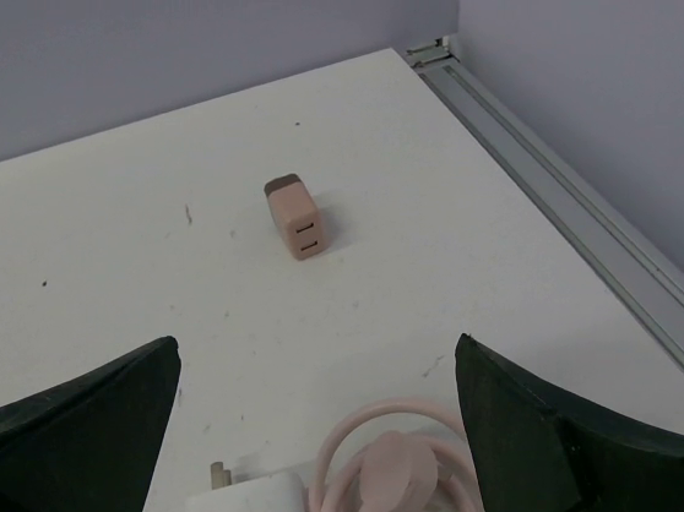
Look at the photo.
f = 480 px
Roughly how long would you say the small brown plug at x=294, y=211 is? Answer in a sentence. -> It's about 58 millimeters long.
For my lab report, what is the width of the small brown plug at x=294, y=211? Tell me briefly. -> About 29 millimeters, judging by the image.
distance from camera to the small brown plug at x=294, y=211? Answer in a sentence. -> Its depth is about 316 millimeters.
